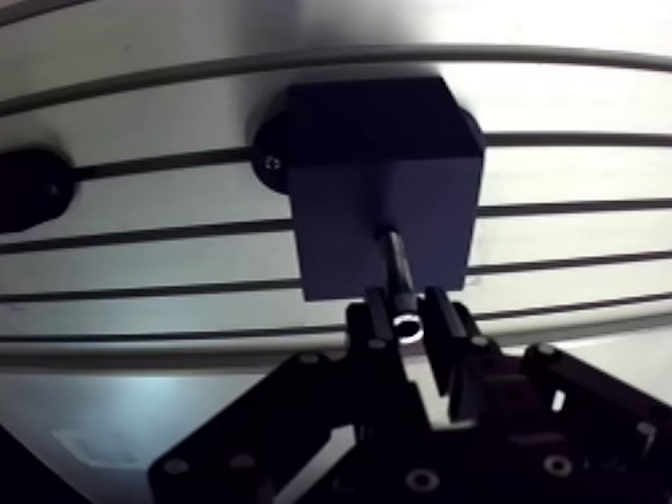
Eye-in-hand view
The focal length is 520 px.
Judging from the image, how far is point [348, 36] from the slim grey metal bolt at [397, 266]? -> 10.8cm
Give me the range from the camera to the slim grey metal bolt at [397, 266]. -> 19.0cm
How far off is point [57, 306] from whoever took this picture? -> 33.8cm
